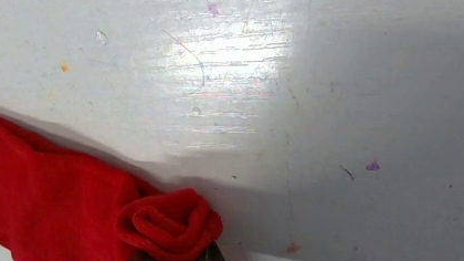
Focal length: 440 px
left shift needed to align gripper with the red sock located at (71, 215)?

yes

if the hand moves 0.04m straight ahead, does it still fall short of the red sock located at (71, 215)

no

